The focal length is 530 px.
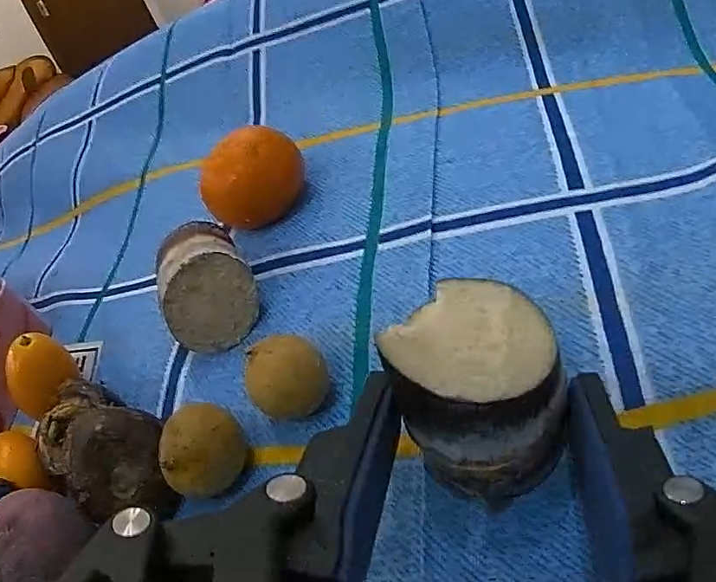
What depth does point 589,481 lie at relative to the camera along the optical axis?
88 mm

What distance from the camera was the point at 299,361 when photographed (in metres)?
0.149

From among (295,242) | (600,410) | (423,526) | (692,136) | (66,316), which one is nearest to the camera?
(600,410)

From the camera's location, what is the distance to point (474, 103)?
226mm

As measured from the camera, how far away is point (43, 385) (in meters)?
0.194

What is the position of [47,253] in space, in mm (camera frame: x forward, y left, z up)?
(327, 221, 21)

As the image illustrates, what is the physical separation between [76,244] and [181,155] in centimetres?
9.3

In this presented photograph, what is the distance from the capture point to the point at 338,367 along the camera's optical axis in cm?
16.5

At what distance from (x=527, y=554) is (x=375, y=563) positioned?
37mm

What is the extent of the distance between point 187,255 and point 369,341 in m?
0.070

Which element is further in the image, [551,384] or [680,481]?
[551,384]

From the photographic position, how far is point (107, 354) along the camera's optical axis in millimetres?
222

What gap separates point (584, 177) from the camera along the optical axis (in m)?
0.168

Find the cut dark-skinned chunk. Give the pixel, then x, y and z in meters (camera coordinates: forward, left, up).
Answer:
[474, 390], at (0.096, -0.021, -0.019)

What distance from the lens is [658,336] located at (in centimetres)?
12.2

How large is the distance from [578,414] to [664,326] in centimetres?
4.4

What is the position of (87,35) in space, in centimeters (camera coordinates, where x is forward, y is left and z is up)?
(352.1, 228.8, 191.6)
